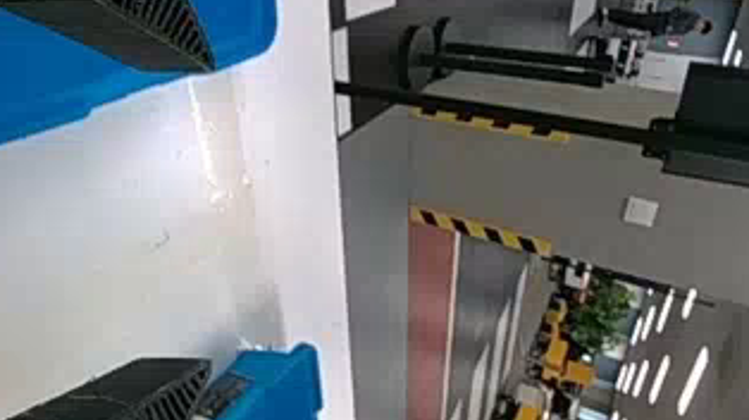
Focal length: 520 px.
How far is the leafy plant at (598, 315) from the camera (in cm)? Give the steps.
Physical span ≈ 83.3 cm
Edge pixels: (581, 306), (619, 326)
Apparent span = √((619 - 581)² + (326 - 306)²) = 43 px
Depth = focal length × physical span / apparent span = 520 × 83.3 / 43 = 1007.3 cm
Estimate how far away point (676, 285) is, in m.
2.40
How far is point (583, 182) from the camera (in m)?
2.38
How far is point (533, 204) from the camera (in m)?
2.55
